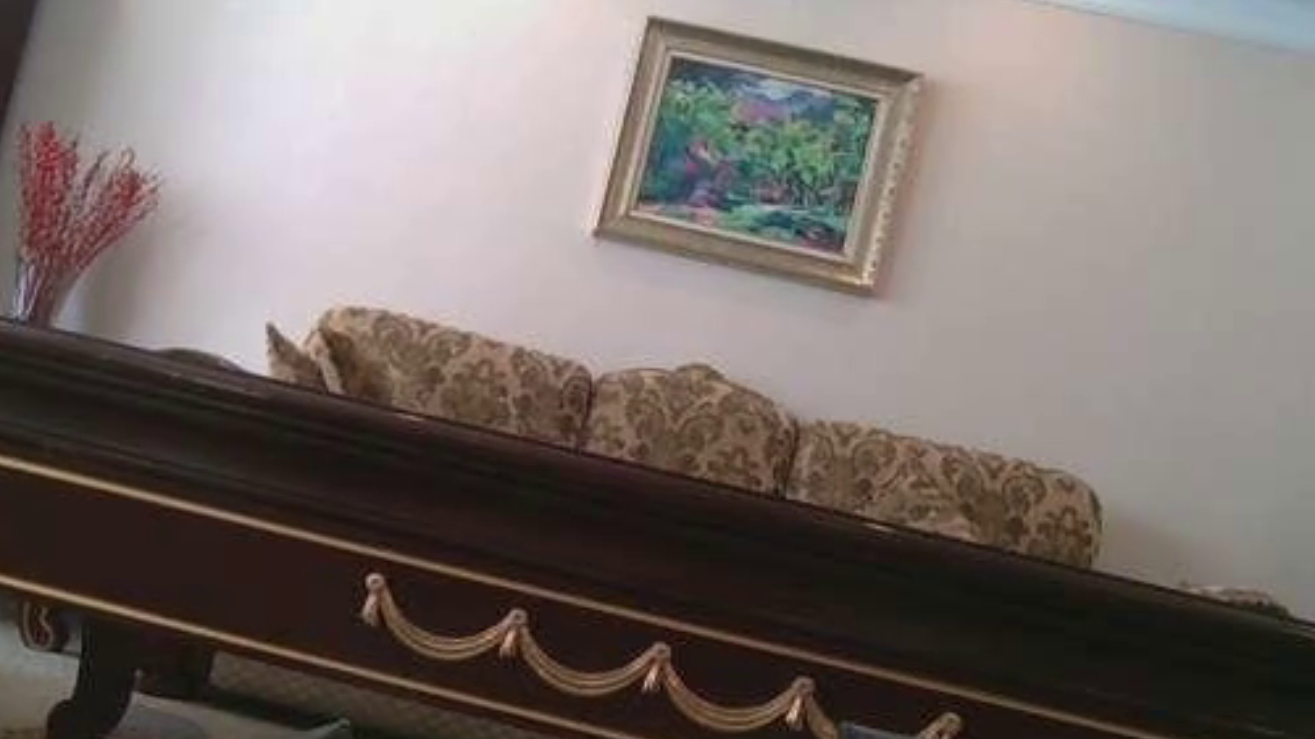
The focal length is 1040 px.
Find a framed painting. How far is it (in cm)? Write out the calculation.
Location: (758, 148)
Edges: (621, 124), (898, 186)
Apparent span = √((898 - 621)² + (186 - 124)²) = 284 px
Physical span ≈ 80.0 cm
Depth = focal length × physical span / apparent span = 1040 × 80.0 / 284 = 293.0 cm
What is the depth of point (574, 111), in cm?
296.1
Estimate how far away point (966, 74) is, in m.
2.904
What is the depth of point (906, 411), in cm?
284.8
